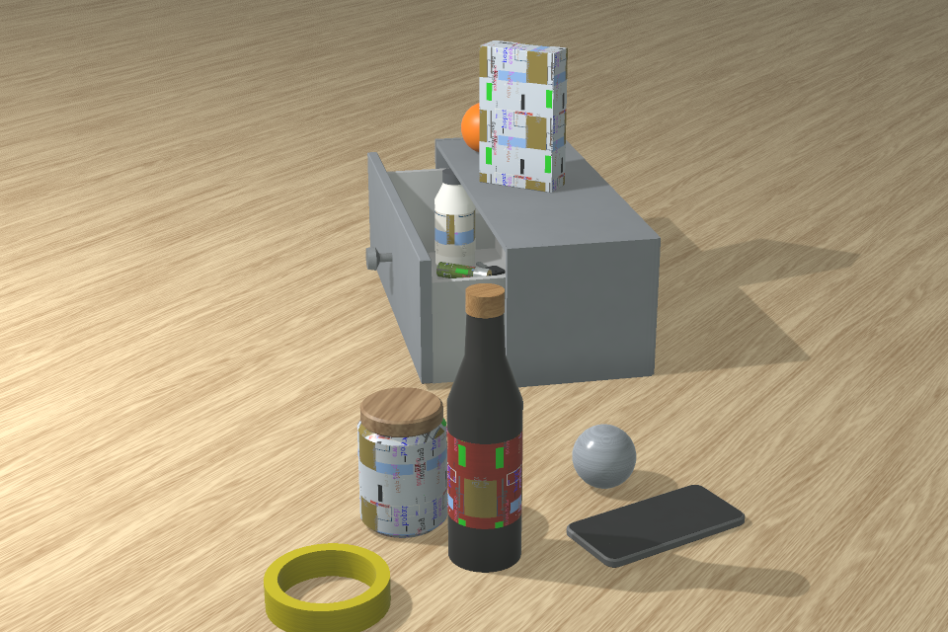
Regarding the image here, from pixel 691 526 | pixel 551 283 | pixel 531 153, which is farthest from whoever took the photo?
pixel 531 153

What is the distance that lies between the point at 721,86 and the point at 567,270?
1.374 m

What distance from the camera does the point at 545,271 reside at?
57.76 inches

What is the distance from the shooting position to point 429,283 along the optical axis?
1.459 m

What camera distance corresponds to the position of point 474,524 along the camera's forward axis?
1.168m

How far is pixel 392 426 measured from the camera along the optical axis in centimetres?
119.1

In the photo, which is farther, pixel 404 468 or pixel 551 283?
pixel 551 283

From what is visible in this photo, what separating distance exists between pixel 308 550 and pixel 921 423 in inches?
24.77

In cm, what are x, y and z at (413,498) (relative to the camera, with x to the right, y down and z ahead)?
(-5.0, 15.0, 121.3)

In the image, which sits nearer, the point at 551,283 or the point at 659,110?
the point at 551,283

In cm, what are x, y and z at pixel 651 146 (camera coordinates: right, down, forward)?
(28.3, -27.0, 235.6)

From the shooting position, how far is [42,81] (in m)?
2.785

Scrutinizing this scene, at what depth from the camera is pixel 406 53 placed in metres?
3.009

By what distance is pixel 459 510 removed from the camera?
3.838 feet

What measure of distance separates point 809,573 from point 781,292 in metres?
0.629

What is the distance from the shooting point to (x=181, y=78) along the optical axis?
2806mm

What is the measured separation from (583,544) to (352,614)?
0.218 meters
